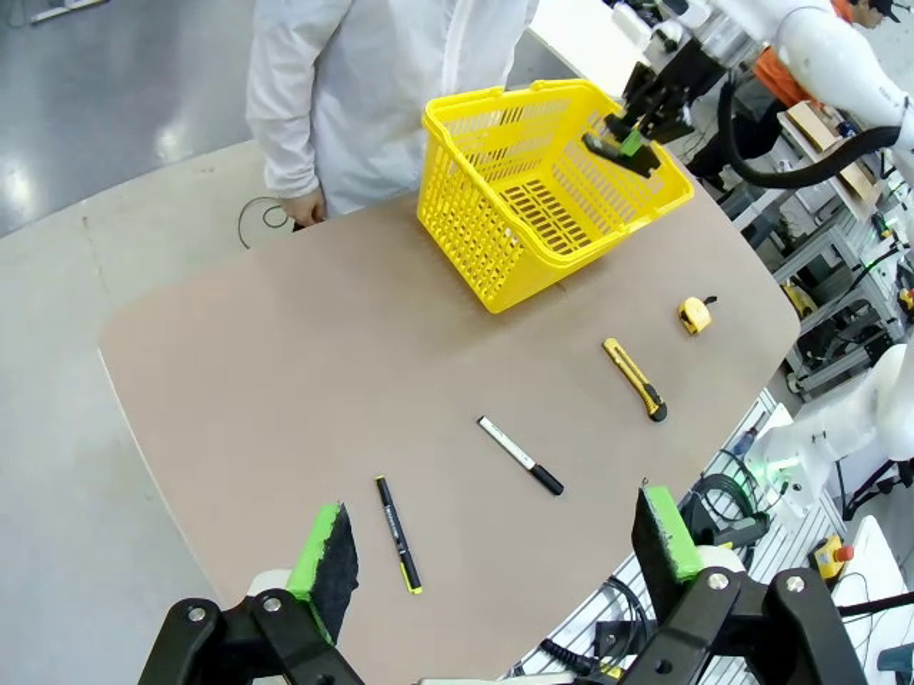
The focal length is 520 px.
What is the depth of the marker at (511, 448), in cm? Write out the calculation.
Physical span ≈ 13.9 cm
Edges: (478, 419), (562, 493)
Apparent span = √((562 − 478)² + (493 − 419)²) = 112 px
Distance from the camera = focal length × physical span ÷ apparent span = 520 × 13.9 ÷ 112 = 64.5 cm
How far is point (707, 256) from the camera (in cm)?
94.3
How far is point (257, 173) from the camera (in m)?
1.748
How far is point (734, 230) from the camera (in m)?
1.033
